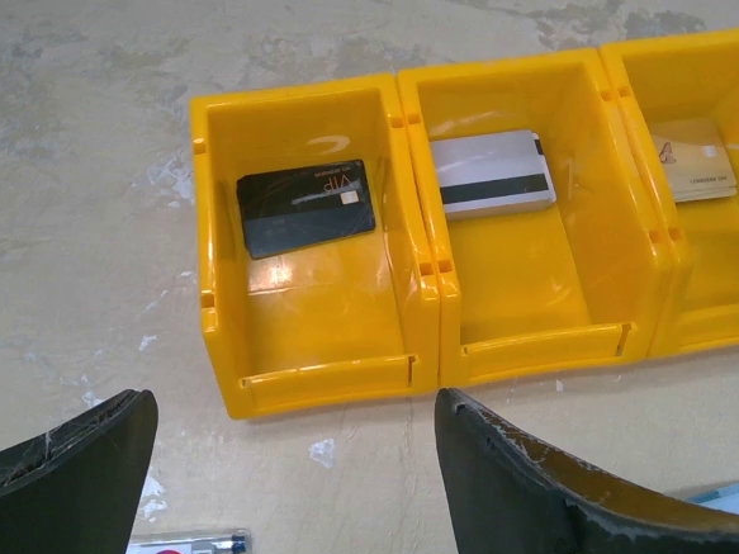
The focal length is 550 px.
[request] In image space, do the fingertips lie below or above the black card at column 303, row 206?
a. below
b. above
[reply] a.
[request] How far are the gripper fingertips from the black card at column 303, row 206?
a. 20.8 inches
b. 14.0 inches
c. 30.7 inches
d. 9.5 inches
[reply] d.
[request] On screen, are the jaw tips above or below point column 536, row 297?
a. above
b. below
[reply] b.
